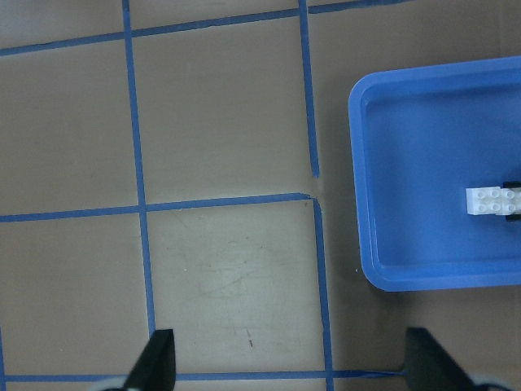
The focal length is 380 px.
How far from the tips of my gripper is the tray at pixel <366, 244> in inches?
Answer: The straight-line distance between the gripper tips and the tray at pixel <366, 244> is 12.6 inches.
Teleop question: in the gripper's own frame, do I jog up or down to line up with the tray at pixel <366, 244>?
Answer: For pointing at the tray at pixel <366, 244>, the required vertical shift in the tool frame is down.
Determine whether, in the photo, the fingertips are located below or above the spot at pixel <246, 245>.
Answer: In the photo, the fingertips are below the spot at pixel <246, 245>.
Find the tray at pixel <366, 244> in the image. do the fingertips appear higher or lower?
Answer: The fingertips are lower in the image.
